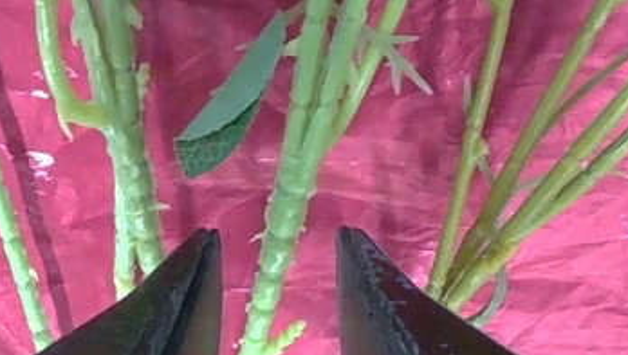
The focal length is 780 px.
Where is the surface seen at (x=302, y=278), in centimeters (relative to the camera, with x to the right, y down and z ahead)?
(-0.3, 2.4, 18.5)

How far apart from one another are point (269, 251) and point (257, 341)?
0.023 meters

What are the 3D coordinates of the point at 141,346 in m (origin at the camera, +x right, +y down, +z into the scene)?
(-0.019, 0.019, 0.088)

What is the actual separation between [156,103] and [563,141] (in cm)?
8.7

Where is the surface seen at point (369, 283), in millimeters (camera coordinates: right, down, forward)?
(8, 15, 112)

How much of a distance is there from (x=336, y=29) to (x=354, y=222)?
60 millimetres

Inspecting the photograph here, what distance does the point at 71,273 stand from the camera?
198mm

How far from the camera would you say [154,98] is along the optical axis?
17.3 cm

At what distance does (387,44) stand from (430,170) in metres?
0.038

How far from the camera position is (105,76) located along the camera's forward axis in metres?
0.134

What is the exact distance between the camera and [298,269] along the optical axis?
0.605 ft

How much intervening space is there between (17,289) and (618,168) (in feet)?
0.498

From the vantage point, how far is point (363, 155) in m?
0.169

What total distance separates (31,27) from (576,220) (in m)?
0.127

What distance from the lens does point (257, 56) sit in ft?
0.444

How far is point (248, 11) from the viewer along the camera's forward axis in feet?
0.524

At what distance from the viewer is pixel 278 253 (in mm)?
149

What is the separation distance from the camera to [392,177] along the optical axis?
6.69 inches
